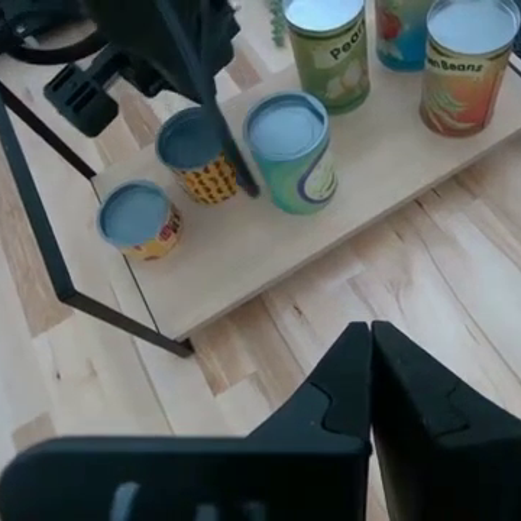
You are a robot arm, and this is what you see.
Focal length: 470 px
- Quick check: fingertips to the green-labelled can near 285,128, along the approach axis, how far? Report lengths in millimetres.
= 259
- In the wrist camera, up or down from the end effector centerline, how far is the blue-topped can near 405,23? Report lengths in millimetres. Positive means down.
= -109
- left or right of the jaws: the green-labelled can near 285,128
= left
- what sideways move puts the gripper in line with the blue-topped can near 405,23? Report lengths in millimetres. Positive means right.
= 61
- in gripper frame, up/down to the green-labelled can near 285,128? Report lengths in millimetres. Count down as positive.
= -28
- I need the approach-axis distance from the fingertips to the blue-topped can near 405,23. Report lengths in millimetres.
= 364
